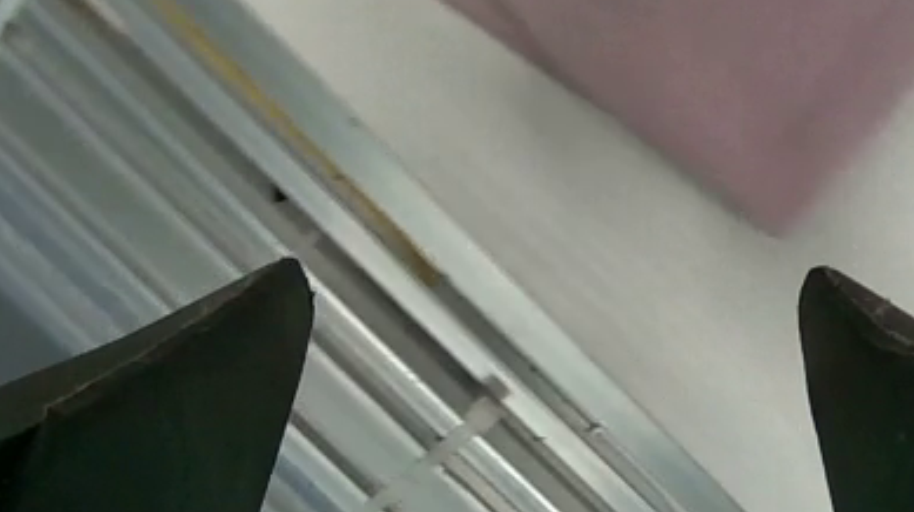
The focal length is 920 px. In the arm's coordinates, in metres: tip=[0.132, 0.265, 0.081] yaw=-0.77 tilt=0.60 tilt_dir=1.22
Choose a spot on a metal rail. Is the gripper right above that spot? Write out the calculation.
Metal rail: pixel (193, 221)
Going straight down, the gripper lands at: (644, 162)
Gap right in the picture ≈ -0.130 m
Gap up in the picture ≈ -0.031 m
Picture right, in the arm's axes = (cos(yaw), sin(yaw)) = (cos(-0.77), sin(-0.77)) = (0.718, -0.696)
Picture up, in the arm's axes = (-sin(yaw), cos(yaw)) = (0.696, 0.718)
Move = gap right * picture right + gap up * picture up = -0.130 * (0.718, -0.696) + (-0.031) * (0.696, 0.718) = (-0.115, 0.068) m
Target = tip + move = (0.132, 0.265) + (-0.115, 0.068) = (0.017, 0.333) m
Distance to move = sqrt((-0.115)^2 + 0.068^2) = 0.134 m
Lined up (within 0.02 m)? 0.134 >= 0.02, so no
